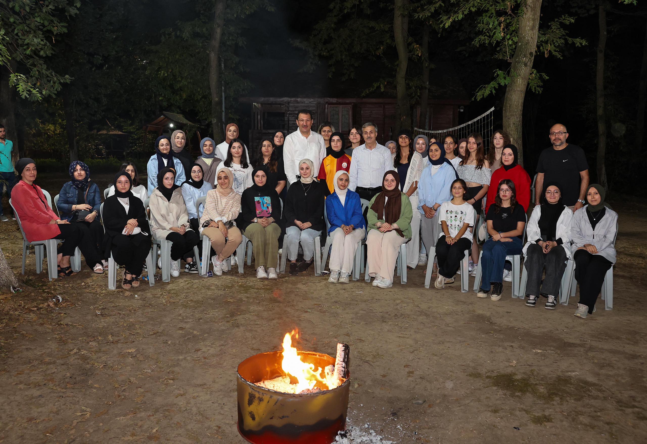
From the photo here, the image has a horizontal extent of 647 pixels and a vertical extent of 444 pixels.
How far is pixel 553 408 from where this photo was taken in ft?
11.9

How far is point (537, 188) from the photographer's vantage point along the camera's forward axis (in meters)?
6.94

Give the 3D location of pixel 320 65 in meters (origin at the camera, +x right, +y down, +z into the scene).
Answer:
(-0.16, -7.29, 24.94)

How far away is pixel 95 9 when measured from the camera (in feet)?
75.3

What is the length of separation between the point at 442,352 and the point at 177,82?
1917cm

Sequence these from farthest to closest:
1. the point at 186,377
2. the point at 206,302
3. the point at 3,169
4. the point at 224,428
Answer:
the point at 3,169
the point at 206,302
the point at 186,377
the point at 224,428

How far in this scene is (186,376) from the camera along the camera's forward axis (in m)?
4.04

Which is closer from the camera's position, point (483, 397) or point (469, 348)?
point (483, 397)

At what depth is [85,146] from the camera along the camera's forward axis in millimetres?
35094

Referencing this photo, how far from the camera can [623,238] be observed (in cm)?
1007

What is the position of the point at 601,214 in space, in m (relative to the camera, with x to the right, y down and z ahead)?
(3.04, -0.09, 5.84)

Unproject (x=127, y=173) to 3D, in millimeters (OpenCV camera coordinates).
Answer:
(-2472, -612, 6742)

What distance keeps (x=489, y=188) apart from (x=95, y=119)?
30700mm

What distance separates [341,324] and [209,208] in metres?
2.71

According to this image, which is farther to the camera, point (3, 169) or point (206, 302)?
point (3, 169)

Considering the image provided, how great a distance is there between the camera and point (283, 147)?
7.79 meters

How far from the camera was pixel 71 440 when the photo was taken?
3.18m

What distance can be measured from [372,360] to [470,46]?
18721 mm

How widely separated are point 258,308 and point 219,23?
50.5 feet

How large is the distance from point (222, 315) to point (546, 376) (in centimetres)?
304

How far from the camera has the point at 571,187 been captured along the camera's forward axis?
6.67m

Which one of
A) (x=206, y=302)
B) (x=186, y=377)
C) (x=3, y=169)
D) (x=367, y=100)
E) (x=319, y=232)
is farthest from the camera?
(x=367, y=100)

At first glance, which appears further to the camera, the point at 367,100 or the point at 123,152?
the point at 123,152
